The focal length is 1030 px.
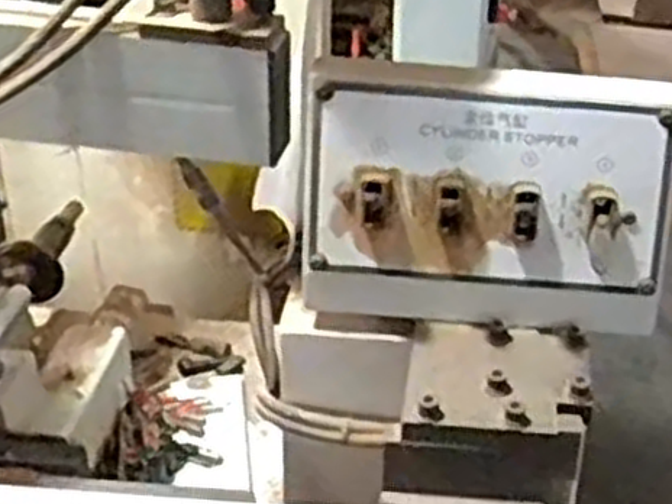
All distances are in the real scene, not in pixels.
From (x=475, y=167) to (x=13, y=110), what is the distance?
0.292 meters

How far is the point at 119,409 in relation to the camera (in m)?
1.047

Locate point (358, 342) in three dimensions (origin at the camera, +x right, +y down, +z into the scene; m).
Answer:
(0.016, 0.059, 0.688)

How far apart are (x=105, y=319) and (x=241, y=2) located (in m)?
0.585

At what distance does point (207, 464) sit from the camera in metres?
1.089

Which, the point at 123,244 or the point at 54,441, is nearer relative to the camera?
the point at 54,441

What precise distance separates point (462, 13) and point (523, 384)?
56.9 centimetres

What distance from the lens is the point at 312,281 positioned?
67.2 centimetres

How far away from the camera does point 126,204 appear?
197.4cm

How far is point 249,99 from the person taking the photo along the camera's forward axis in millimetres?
644

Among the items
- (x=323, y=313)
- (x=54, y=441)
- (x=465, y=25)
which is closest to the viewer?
(x=323, y=313)

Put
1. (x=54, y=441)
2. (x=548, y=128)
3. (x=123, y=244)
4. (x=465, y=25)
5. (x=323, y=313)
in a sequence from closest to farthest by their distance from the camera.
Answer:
(x=548, y=128), (x=323, y=313), (x=54, y=441), (x=465, y=25), (x=123, y=244)

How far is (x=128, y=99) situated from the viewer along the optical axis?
66.6 cm

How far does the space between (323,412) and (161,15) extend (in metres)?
0.279

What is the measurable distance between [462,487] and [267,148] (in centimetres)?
24.2

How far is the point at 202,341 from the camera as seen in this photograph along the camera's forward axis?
1.275 meters

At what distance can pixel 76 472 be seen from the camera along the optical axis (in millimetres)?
897

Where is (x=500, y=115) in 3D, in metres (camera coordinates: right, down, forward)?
(0.099, -0.083, 0.614)

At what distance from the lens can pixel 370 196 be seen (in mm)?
625

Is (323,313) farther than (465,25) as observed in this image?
No

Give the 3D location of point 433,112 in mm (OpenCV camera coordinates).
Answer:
(59, -85, 620)

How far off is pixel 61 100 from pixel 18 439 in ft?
1.242

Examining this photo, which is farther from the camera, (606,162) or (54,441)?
(54,441)
